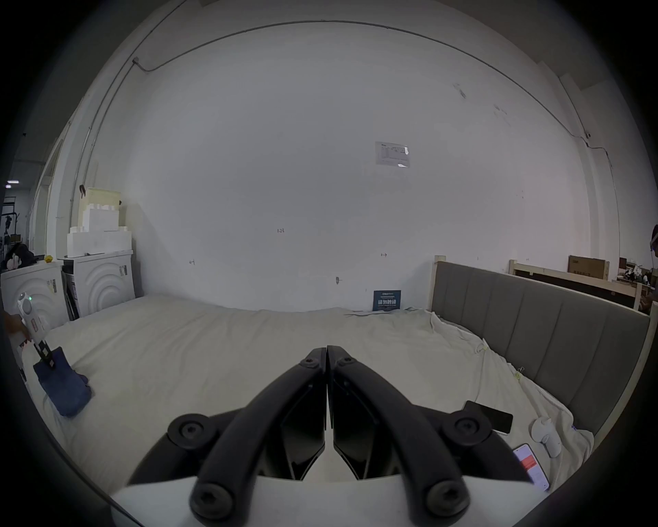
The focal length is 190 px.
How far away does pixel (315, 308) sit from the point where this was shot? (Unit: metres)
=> 1.144 metres
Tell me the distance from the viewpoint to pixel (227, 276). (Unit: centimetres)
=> 111.7 centimetres
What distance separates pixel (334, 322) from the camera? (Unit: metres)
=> 0.931 metres
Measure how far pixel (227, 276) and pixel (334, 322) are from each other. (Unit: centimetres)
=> 72.1 centimetres
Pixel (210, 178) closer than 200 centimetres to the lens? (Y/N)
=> Y
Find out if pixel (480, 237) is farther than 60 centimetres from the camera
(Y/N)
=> Y
